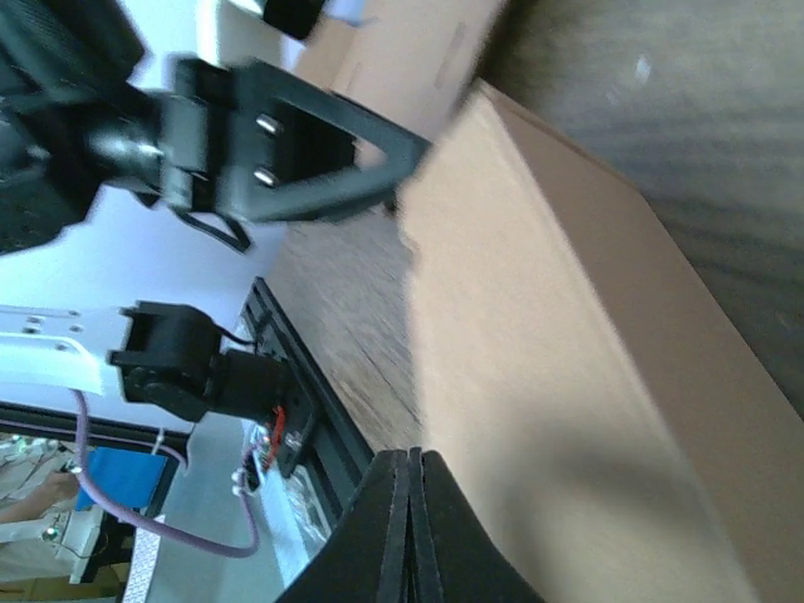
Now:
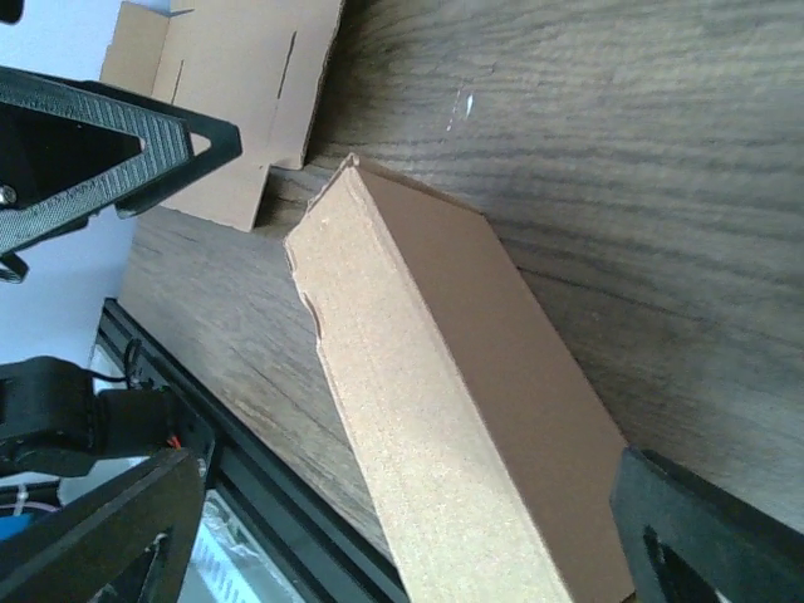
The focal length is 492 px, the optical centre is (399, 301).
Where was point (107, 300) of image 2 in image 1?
[257, 279]
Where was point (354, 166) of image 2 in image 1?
[489, 99]
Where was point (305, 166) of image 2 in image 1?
hidden
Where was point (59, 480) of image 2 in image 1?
[190, 432]
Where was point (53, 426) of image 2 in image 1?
[178, 366]
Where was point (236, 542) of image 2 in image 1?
[311, 522]
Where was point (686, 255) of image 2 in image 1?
out of view
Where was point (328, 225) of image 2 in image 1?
[445, 164]
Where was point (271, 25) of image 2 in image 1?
[443, 19]
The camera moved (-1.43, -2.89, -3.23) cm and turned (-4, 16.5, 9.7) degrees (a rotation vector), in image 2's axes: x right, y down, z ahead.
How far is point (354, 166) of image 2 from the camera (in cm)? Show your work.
In image 1: (489, 99)
Lens distortion: small
Corrected for the turn = (489, 99) rotated by (4, -16.5, -9.7) degrees = (308, 57)
Shift in y = 57 - 166 = -109 px
Pixels from centre = 57 - 301 = -244 px
Depth = (focal length · move down - pixels from centre · move ahead) / shift = (492 · (-2.89) - (-244) · (-3.23)) / (-109) = (-1421.88 - 788.12) / (-109) = -2210 / (-109) = 20.3 cm
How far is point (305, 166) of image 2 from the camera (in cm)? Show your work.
In image 1: hidden, so can't triangulate
Depth ≈ 38.6 cm
